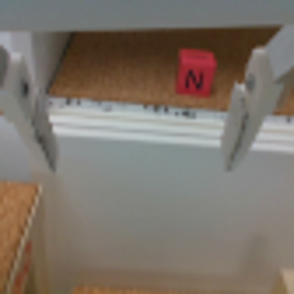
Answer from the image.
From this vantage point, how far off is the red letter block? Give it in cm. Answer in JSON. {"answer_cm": 37.5}
